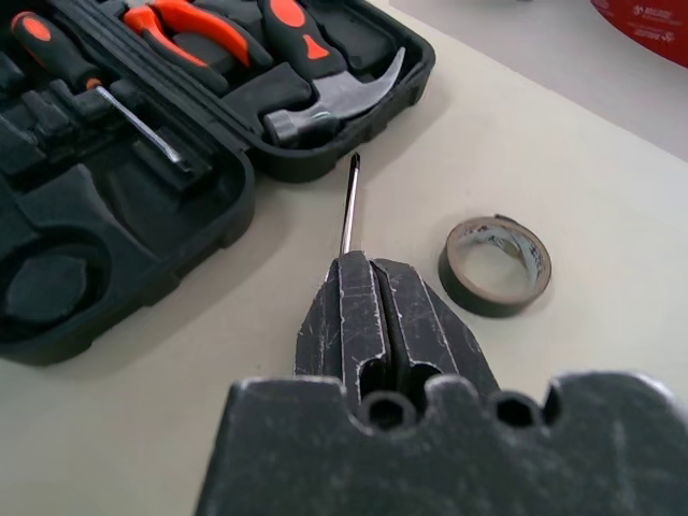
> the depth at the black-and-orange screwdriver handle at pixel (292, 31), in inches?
The black-and-orange screwdriver handle at pixel (292, 31) sits about 10.5 in away.
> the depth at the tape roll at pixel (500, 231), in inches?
The tape roll at pixel (500, 231) sits about 8.2 in away.
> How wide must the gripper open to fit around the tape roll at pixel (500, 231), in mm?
47 mm, roughly.
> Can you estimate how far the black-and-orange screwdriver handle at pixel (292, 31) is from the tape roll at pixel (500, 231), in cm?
Roughly 17.8 cm in a straight line.
